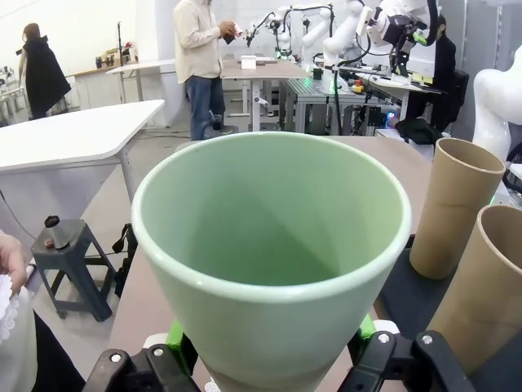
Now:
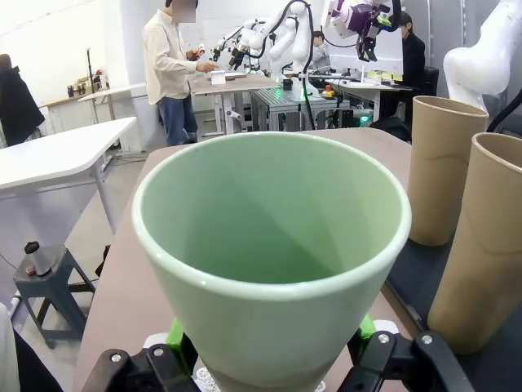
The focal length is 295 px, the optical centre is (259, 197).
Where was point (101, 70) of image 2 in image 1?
[131, 43]
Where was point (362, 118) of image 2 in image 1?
[389, 114]
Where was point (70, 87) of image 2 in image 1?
[98, 59]
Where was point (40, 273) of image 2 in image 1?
[58, 247]
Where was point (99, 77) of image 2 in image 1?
[129, 50]
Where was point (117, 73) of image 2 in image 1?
[146, 48]
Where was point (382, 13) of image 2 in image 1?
[418, 30]
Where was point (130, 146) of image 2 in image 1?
[154, 120]
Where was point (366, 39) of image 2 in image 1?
[400, 53]
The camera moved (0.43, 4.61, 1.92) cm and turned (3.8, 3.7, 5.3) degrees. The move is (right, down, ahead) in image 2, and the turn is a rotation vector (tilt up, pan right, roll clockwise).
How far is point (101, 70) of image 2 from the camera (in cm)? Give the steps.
Match in image 1: (131, 43)
Lens distortion: too large to triangulate
Estimated depth ≈ 375.0 cm
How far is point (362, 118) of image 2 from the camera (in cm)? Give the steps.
Match in image 1: (389, 114)
Lens distortion: too large to triangulate
Estimated depth ≈ 260.3 cm
